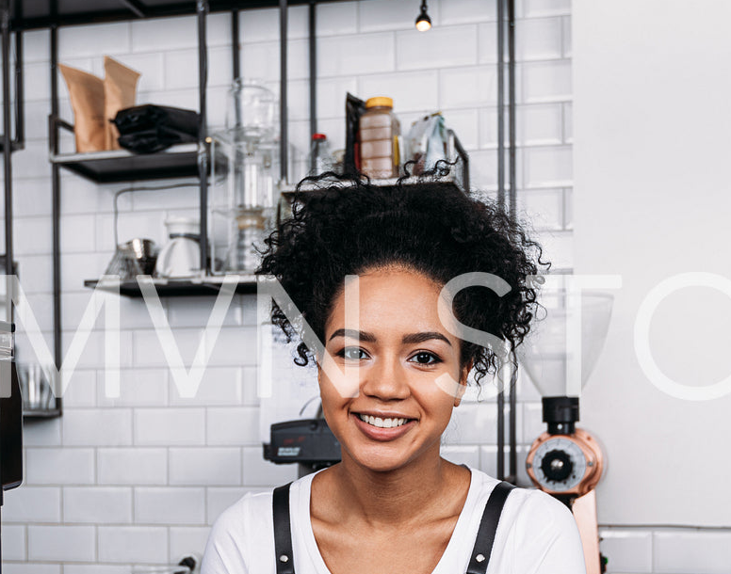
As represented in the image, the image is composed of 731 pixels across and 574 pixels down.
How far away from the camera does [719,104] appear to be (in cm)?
271

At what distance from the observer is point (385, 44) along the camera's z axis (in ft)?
9.99

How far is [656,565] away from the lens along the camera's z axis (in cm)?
265

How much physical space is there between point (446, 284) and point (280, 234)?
337 mm

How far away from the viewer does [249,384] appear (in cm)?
306

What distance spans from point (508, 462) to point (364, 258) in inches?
60.2

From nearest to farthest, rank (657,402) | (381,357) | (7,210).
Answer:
(381,357) → (657,402) → (7,210)

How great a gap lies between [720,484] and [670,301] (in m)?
0.51

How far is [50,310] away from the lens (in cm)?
324

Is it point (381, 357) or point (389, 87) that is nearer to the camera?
point (381, 357)

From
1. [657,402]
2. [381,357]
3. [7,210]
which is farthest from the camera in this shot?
[7,210]

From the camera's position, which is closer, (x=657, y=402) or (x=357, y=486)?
(x=357, y=486)

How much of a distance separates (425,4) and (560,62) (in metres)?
0.42

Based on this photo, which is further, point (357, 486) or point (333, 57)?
point (333, 57)

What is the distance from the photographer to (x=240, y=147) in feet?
9.53

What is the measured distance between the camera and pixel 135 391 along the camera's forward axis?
3.16 metres

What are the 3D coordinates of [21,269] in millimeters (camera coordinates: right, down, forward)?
(-1079, -50, 3267)

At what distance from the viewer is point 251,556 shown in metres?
1.46

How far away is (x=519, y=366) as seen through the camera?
8.91 ft

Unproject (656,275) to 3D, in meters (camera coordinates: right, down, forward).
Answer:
(0.79, -0.03, 2.70)

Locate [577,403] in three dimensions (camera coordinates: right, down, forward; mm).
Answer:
(514, 281, 2396)

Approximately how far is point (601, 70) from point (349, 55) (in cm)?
75

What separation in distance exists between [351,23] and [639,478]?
157 cm
